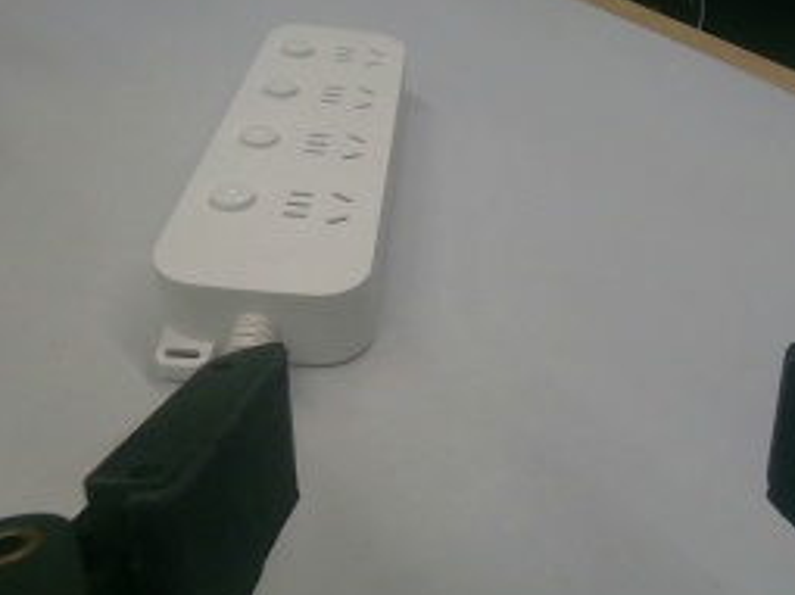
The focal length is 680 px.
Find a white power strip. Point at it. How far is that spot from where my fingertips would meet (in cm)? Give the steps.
Where the fingertips would meet: at (510, 378), depth ~ 11.2 cm
White power strip: at (266, 250), depth ~ 21.3 cm
Ahead = object depth - fingertip depth = 21.3 - 11.2 = 10.1 cm
Right of the fingertips ~ -6.9 cm
Down from the fingertips ~ -3.4 cm
Straight-line distance = sqrt(ahead**2 + right**2 + down**2) = sqrt(10.1**2 + (-6.9)**2 + (-3.4)**2) = 12.7 cm
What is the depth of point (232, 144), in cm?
25.5
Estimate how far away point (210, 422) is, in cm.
7.5
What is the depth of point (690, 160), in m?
0.358
